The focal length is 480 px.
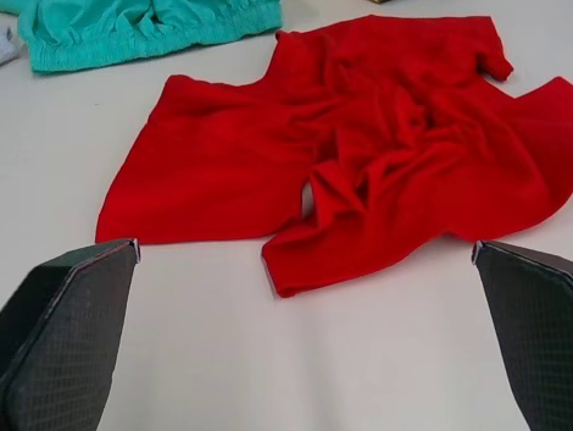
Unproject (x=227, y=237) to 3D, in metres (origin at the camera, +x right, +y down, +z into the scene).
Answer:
(-0.036, 0.013, 0.287)

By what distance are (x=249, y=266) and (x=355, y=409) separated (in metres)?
0.10

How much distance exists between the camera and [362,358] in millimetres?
226

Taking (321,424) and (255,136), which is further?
(255,136)

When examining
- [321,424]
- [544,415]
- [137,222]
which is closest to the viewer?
[544,415]

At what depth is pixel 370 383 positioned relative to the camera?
21.5 cm

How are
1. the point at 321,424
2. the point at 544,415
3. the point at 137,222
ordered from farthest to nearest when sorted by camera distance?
the point at 137,222 → the point at 321,424 → the point at 544,415

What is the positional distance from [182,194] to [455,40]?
25.9 centimetres

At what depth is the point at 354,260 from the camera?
0.26 metres

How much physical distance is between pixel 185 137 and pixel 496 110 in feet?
0.73

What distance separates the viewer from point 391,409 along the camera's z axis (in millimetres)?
205

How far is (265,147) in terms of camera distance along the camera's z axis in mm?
335

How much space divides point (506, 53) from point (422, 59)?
0.334ft

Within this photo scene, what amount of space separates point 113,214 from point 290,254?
0.379 feet

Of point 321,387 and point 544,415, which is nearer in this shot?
point 544,415

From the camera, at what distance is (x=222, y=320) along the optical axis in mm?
247

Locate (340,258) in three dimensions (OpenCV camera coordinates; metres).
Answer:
(0.029, 0.023, 0.259)

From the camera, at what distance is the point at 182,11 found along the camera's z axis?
0.47m

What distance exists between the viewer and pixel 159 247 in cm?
29.3

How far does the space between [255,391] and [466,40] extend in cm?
33.1

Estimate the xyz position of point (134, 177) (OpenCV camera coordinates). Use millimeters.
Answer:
(-100, -25, 313)

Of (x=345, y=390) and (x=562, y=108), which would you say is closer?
(x=345, y=390)

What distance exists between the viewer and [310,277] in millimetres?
253
